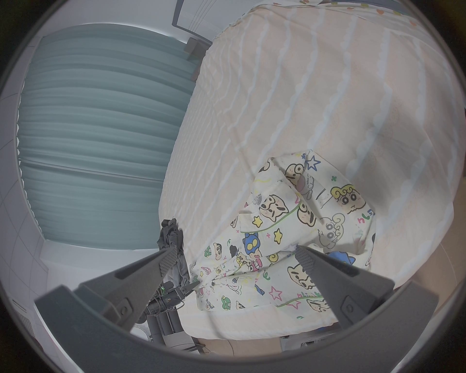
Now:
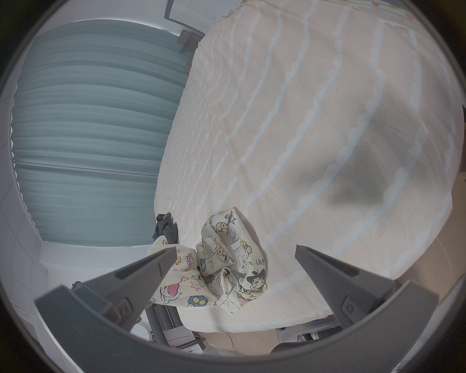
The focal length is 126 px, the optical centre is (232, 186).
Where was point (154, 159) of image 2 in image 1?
[160, 165]
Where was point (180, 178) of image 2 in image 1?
[187, 185]
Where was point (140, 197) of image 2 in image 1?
[145, 202]
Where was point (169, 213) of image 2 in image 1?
[174, 219]
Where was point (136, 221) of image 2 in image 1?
[140, 225]
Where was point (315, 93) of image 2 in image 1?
[325, 107]
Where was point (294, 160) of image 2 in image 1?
[304, 172]
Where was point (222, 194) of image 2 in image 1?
[231, 203]
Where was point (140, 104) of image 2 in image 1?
[147, 110]
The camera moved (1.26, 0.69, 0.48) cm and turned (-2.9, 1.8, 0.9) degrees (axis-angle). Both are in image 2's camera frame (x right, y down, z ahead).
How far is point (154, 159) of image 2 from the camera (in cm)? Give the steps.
In image 1: (160, 165)
Lens distortion: too large to triangulate
Estimated depth ≈ 146.0 cm
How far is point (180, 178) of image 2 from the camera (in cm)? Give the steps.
In image 1: (187, 185)
Lens distortion: small
Corrected for the turn = (187, 185) rotated by (2.9, -1.8, -0.9) degrees = (182, 179)
Disparity in x = 182 − 180 = 2 px, too small to triangulate
Estimated depth ≈ 62.9 cm
